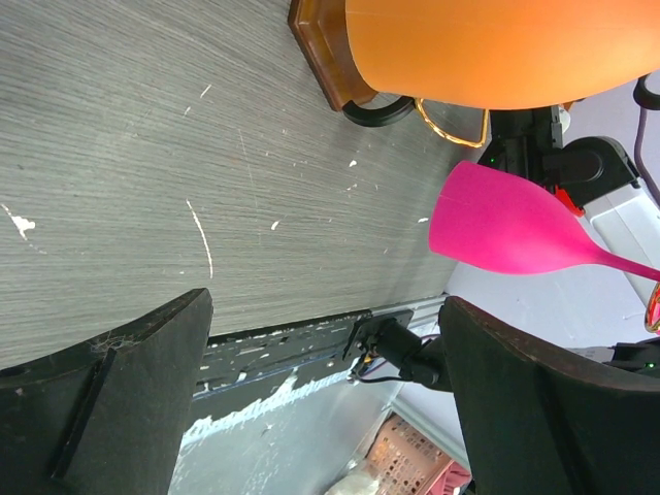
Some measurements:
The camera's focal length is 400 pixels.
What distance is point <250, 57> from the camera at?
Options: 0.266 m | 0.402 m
0.266 m
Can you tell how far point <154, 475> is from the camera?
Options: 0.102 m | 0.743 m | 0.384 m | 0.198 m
0.102 m
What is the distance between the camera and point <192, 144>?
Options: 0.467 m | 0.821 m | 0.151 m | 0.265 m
0.265 m
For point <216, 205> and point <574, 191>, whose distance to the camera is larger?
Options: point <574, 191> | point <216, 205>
point <574, 191>
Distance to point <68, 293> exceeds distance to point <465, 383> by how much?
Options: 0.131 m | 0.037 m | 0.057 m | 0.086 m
0.131 m
